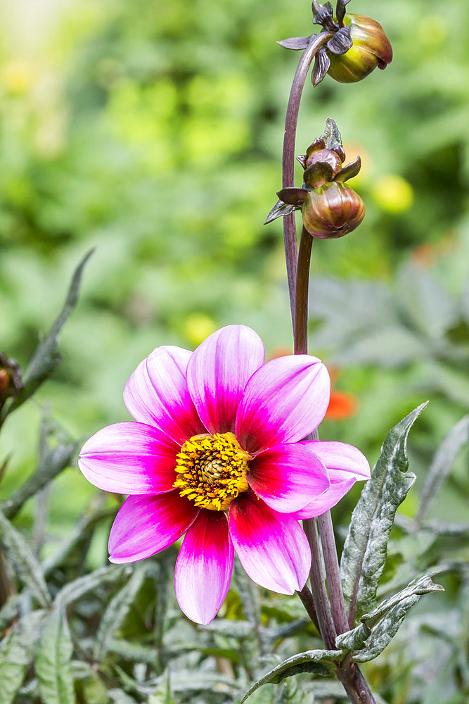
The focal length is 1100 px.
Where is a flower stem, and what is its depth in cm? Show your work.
Location: (290, 152)
Edge pixels: (292, 317), (311, 36)
Span in the image = √((311 − 292)² + (317 − 36)²) = 282 px
True span ≈ 8.6 cm
Depth = focal length × true span / span in the image = 1100 × 8.6 / 282 = 33.5 cm
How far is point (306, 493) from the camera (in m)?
0.32
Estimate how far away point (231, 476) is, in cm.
34.2
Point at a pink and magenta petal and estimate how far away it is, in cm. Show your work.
Location: (204, 566)
Edge pixels: (196, 622), (211, 511)
Span in the image = √((211 − 196)² + (622 − 511)²) = 112 px
True span ≈ 3.4 cm
Depth = focal length × true span / span in the image = 1100 × 3.4 / 112 = 33.4 cm
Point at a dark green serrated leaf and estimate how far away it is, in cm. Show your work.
Location: (376, 517)
Edge pixels: (351, 608), (422, 403)
Span in the image = √((422 − 351)² + (608 − 403)²) = 217 px
True span ≈ 7.0 cm
Depth = focal length × true span / span in the image = 1100 × 7.0 / 217 = 35.5 cm
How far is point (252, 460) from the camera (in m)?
0.35
